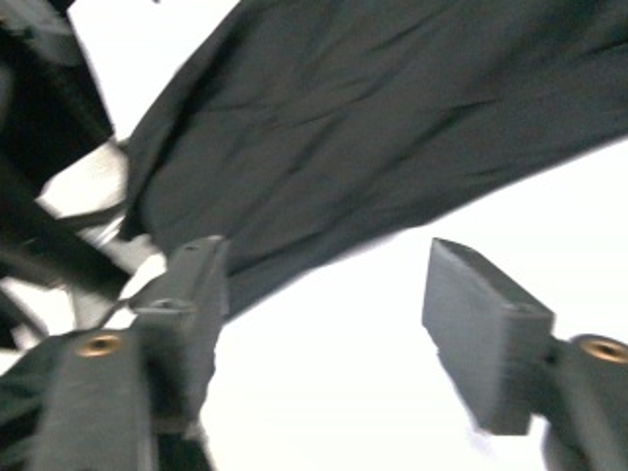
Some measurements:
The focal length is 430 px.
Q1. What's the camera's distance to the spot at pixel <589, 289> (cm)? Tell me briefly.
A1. 13.4 centimetres.

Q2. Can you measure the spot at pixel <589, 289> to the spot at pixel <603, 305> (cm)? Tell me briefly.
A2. roughly 0.6 centimetres

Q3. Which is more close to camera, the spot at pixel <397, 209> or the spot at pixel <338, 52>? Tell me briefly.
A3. Should be the spot at pixel <397, 209>.

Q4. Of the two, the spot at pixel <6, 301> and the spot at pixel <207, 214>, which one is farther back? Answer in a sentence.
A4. It's the spot at pixel <6, 301>.

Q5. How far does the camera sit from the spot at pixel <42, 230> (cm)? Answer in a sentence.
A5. The spot at pixel <42, 230> sits about 42.8 centimetres away.

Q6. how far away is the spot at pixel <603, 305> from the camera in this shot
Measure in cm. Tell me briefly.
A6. About 13.1 centimetres.

